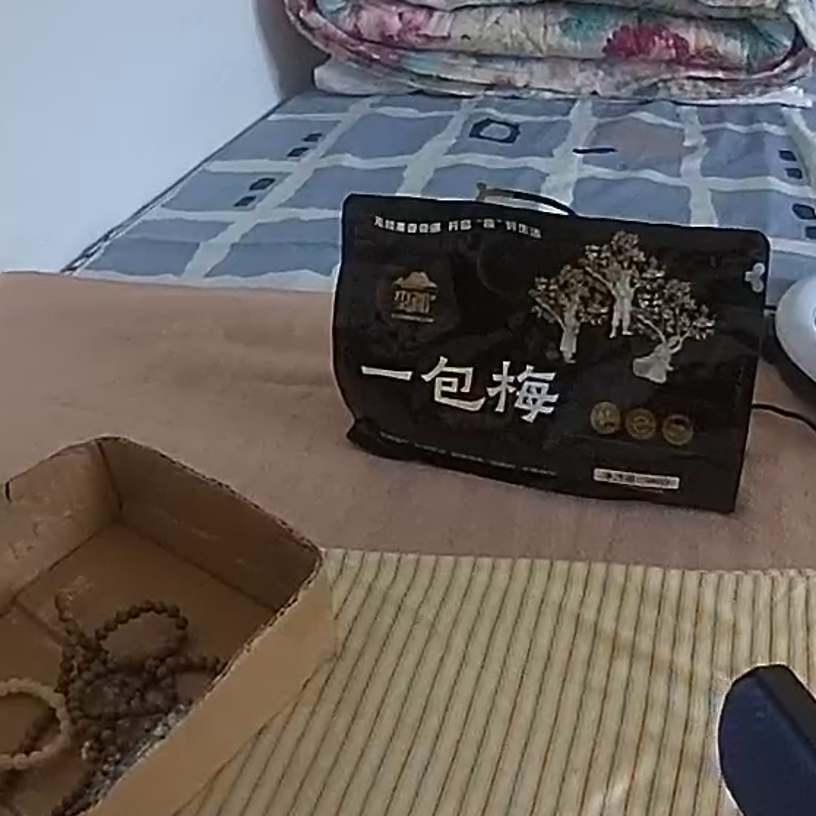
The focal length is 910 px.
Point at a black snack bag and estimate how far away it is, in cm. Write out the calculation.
Position in the image: (538, 348)
Edge pixels: (531, 485), (559, 213)
Size in pixels = sqrt((559 - 531)**2 + (485 - 213)**2) = 273 px
Physical size ~ 14.9 cm
Depth = focal length * physical size / size in pixels = 910 * 14.9 / 273 = 49.7 cm
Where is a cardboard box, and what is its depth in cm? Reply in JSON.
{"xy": [108, 527], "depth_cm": 48.9}
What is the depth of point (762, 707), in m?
0.094
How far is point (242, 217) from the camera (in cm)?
91.5
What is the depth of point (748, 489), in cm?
47.0
